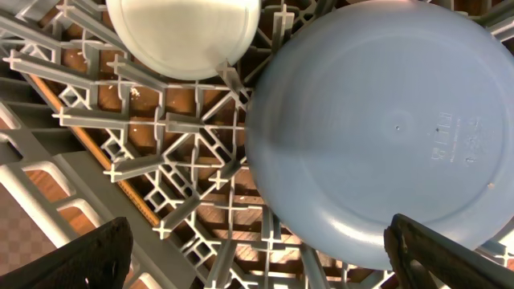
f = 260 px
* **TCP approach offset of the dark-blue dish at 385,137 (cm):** 7.2
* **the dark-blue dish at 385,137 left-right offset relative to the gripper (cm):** 7.8 to the right
